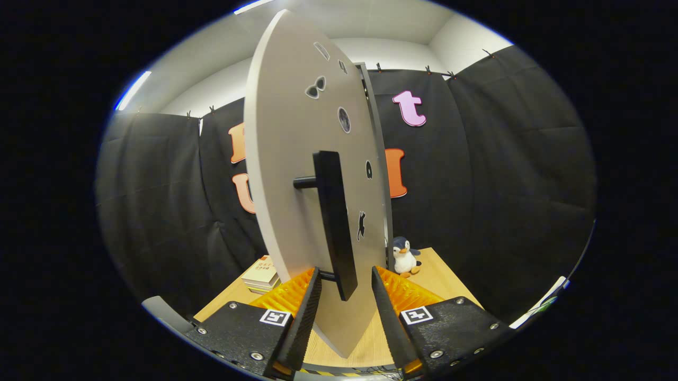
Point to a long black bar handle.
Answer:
[333,222]

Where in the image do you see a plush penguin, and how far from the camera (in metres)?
(405, 256), 0.686 metres

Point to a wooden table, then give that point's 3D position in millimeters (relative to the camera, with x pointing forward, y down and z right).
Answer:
(439, 278), at (592, 402, 420)

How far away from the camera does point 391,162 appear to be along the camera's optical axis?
3.094ft

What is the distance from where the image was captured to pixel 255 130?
0.322 feet

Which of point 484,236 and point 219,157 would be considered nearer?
point 484,236

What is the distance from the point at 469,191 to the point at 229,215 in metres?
1.654

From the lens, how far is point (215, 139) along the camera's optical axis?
97.6 centimetres

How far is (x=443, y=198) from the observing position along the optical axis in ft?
3.093

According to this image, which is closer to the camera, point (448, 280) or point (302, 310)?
point (302, 310)

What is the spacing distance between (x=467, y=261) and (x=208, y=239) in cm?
186.0

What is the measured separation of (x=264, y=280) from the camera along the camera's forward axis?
0.570 meters

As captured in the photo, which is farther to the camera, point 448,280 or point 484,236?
point 484,236

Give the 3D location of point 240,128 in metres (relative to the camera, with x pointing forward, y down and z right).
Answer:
(0.955, -0.546, -0.705)

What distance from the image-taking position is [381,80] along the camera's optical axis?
87.8 centimetres

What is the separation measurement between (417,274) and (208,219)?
1347mm

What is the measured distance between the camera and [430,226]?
3.196 ft

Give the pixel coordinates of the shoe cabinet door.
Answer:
[296,159]

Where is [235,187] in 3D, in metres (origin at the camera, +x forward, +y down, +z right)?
(1.016, -0.076, -0.726)

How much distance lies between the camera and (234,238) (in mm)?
1056

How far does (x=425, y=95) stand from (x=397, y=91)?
193 mm
